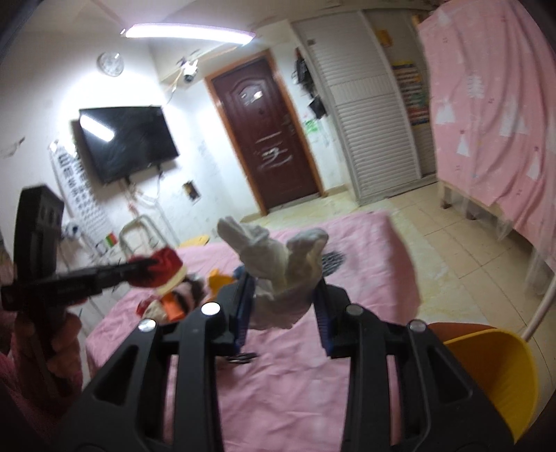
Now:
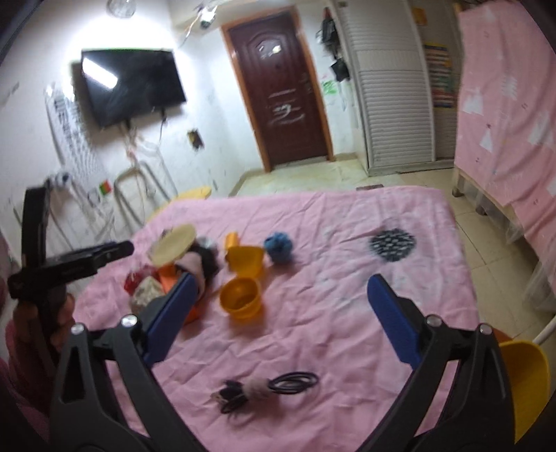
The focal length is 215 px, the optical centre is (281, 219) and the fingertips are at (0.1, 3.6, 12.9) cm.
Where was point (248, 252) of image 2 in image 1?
[224, 280]
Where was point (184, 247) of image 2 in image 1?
[178, 279]
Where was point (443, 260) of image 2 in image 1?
[368, 270]
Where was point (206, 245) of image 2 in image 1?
[195, 278]
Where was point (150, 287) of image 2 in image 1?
[155, 307]
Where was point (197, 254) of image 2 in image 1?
[188, 283]
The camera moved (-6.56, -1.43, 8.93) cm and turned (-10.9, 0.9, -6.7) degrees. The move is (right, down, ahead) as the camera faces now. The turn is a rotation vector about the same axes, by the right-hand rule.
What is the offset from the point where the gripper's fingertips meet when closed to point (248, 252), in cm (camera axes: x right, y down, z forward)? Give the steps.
Same point in image 1: (224, 280)
Lens distortion: too large to triangulate
Estimated depth ~ 22.2 cm
Right of the camera = (x - centre x) * depth / focal length = (248 - 281) * 22.2 / 215 = -3.4 cm
Down from the camera = (y - centre y) * depth / focal length = (252 - 219) * 22.2 / 215 = 3.4 cm
Offset = (right, down, depth) - fingertips = (-3.4, 3.4, 22.2) - (0.1, 3.6, 12.9) = (-3.5, -0.2, 9.3) cm
Would closing now pinch that exact spot? no
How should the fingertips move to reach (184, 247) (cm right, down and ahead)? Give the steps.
Same point in image 1: (178, 279)
Lens distortion: too large to triangulate
Estimated depth ~ 23.6 cm
Right of the camera ~ -11.6 cm
Down from the camera ~ 3.3 cm
Offset = (right, down, depth) - fingertips = (-11.6, 3.3, 23.6) - (0.1, 3.6, 12.9) = (-11.7, -0.3, 10.7) cm
Would closing now pinch that exact spot? no
